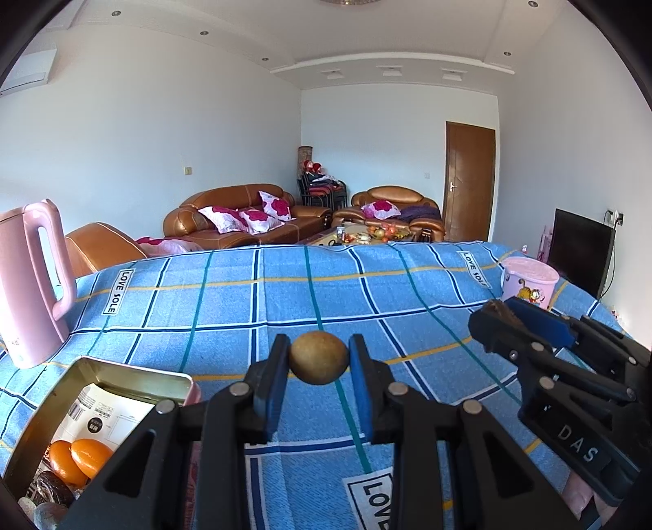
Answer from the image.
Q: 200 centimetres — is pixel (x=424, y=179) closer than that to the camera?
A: no
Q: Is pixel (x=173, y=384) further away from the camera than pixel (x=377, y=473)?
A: yes
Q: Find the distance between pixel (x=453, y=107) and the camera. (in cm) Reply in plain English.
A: Pixel (x=453, y=107) has a depth from the camera of 292.5 centimetres.
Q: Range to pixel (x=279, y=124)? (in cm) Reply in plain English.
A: The estimated depth of pixel (x=279, y=124) from the camera is 345.6 centimetres.
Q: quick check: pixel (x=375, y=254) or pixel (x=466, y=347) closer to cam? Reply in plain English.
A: Of pixel (x=375, y=254) and pixel (x=466, y=347), the lower depth value goes to pixel (x=466, y=347).
